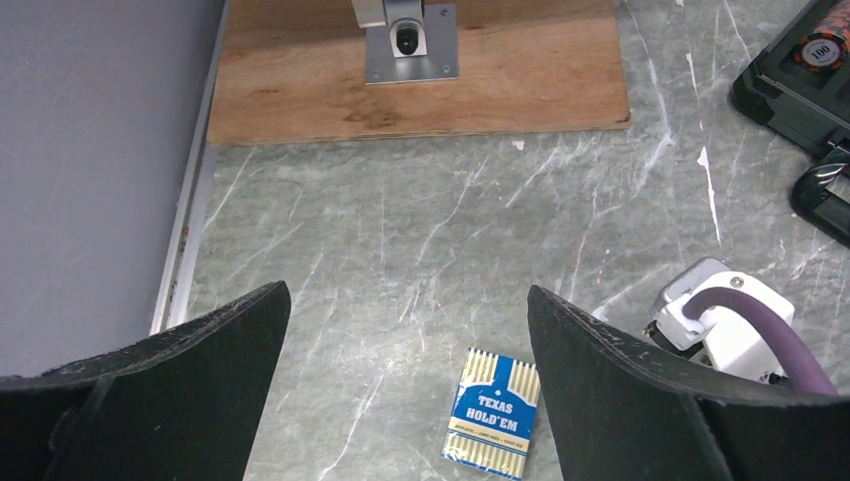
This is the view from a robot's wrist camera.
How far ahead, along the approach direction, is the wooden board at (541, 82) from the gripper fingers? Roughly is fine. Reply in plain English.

Looking down the gripper's axis, the fingertips are behind the wooden board at (541, 82) by 33 centimeters.

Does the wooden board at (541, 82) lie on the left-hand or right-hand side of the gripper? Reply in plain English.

To reach the wooden board at (541, 82), the hand has to go right.

